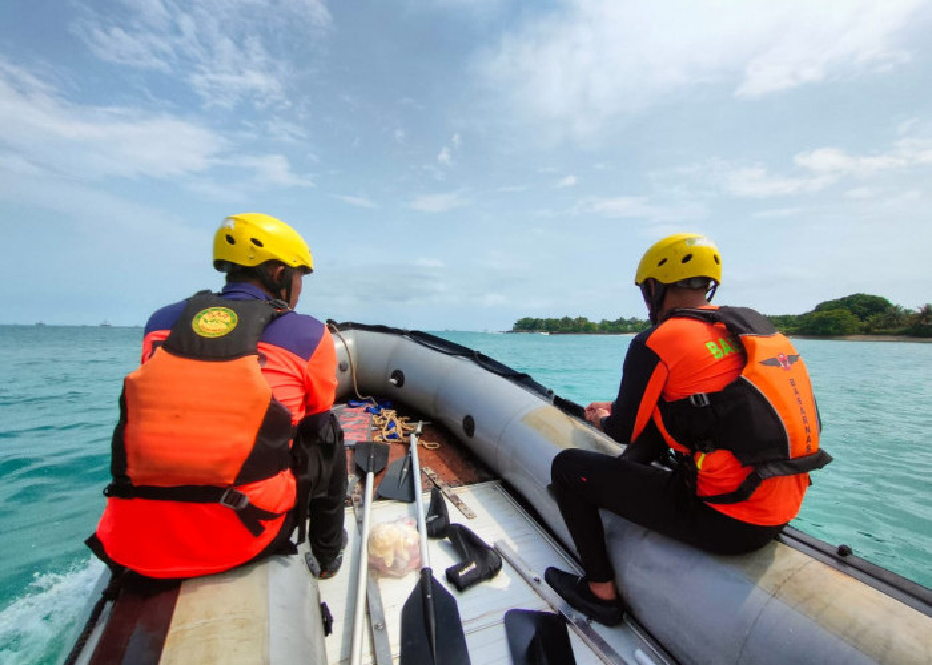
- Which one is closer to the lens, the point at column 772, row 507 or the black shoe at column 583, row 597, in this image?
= point at column 772, row 507
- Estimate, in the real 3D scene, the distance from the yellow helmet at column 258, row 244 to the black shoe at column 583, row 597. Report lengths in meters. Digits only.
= 1.37
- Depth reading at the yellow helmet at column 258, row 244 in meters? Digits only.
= 1.25
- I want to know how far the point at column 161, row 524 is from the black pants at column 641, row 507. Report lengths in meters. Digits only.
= 1.13
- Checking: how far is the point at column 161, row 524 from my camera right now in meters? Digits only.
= 0.91
